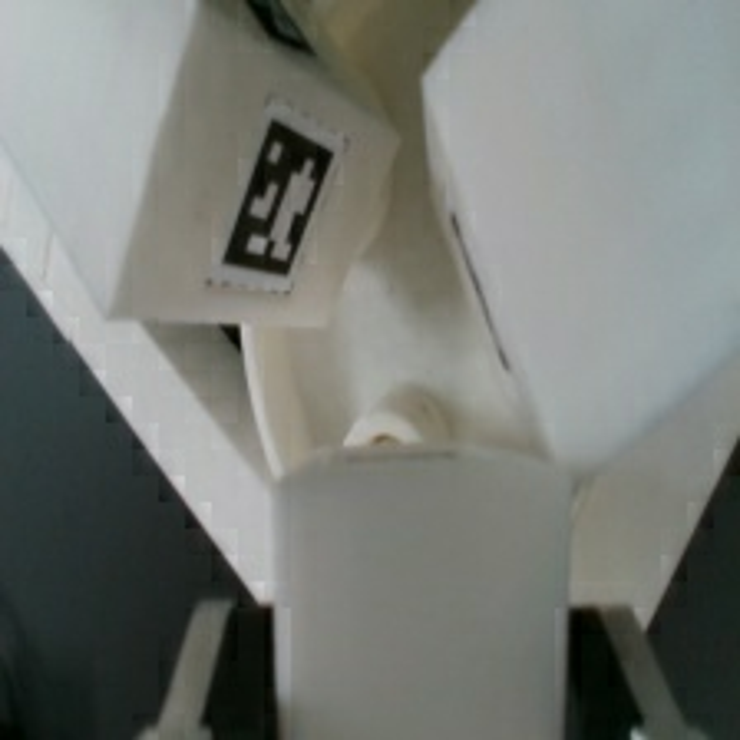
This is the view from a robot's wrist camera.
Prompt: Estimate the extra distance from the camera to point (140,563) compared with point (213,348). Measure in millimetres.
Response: 40

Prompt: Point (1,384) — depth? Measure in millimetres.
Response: 238

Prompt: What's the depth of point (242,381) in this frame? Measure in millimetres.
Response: 177

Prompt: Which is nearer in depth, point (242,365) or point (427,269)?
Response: point (427,269)

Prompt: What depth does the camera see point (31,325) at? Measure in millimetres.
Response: 227

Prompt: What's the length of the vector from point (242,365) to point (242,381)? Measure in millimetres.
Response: 7

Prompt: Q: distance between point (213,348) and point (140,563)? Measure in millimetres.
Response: 76

